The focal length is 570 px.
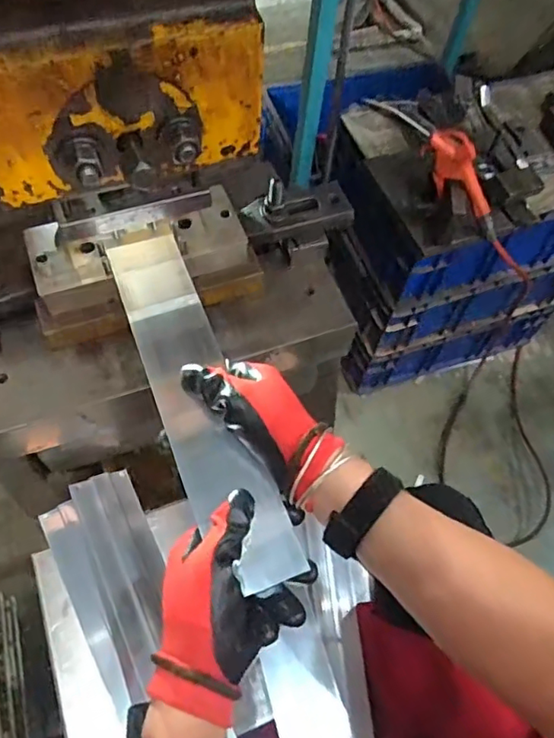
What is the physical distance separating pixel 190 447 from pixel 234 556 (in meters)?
0.096

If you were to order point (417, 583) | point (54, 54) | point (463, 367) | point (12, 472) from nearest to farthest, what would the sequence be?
point (54, 54), point (417, 583), point (12, 472), point (463, 367)

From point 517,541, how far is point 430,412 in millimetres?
318

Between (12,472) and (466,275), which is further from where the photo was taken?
(466,275)

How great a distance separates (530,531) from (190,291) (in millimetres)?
983

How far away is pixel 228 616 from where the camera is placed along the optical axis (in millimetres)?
350

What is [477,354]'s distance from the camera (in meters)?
1.316

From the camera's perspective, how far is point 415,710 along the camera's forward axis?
0.514 meters

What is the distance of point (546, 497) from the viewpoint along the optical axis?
1.204 metres

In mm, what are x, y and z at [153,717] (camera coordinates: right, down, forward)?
(-70, 198, 323)

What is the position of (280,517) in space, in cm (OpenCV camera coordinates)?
(0.2, 10.5, 40.4)

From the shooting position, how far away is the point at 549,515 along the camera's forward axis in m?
1.211

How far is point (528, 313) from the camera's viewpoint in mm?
1248

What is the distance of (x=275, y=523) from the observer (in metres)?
0.403

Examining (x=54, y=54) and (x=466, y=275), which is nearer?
(x=54, y=54)

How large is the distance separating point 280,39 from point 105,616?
1764 millimetres

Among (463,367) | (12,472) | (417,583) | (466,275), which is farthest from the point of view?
(463,367)

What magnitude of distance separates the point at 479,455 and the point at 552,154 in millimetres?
627

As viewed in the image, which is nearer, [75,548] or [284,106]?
[75,548]

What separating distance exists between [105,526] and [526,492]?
3.099 ft

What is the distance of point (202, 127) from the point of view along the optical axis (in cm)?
35.1

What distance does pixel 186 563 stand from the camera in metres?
0.367

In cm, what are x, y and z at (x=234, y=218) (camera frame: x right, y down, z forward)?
(-3.9, -14.0, 53.0)
